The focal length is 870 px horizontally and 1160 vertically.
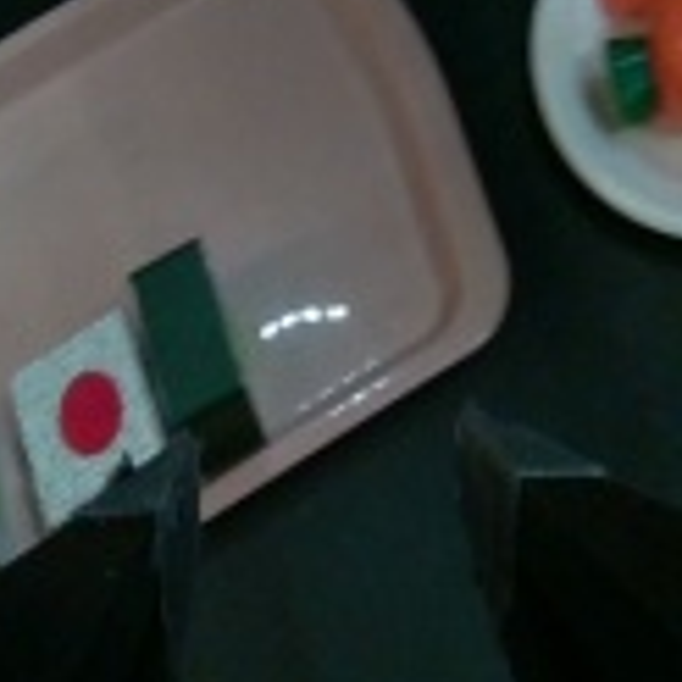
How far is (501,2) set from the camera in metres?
0.313

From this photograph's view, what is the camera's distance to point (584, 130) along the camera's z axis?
284 millimetres

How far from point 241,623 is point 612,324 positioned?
5.17 inches

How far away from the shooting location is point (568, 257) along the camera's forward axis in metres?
0.279

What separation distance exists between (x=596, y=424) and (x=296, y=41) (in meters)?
0.144

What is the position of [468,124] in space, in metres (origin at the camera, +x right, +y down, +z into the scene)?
(0.043, -0.055, 0.298)

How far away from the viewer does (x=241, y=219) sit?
292 millimetres

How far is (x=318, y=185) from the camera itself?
0.294m

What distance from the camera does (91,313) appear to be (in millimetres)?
285

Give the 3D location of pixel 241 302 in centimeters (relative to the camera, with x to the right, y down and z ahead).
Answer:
(-3.3, -0.9, 28.2)

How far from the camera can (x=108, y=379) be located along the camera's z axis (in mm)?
253

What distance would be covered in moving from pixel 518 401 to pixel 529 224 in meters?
0.046

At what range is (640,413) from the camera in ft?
0.857

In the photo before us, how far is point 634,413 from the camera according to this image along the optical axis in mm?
261

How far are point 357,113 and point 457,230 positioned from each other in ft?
0.172

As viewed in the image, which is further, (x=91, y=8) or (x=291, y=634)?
(x=91, y=8)

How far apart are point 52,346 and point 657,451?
0.189 meters

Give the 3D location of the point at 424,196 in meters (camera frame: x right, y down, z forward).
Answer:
(0.027, -0.035, 0.285)

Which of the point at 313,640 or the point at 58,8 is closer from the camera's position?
the point at 313,640

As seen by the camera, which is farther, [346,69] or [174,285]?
[346,69]

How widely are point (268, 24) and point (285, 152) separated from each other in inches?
1.69
